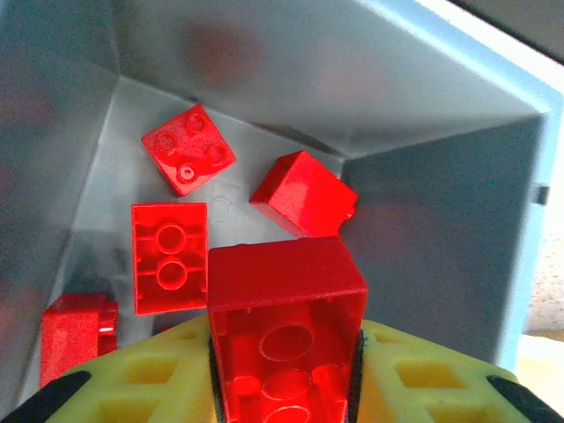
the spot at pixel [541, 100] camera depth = 103 mm
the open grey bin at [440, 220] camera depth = 131 mm
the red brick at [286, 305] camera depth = 69 mm
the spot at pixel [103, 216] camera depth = 160 mm
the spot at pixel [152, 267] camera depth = 149 mm
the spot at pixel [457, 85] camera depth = 102 mm
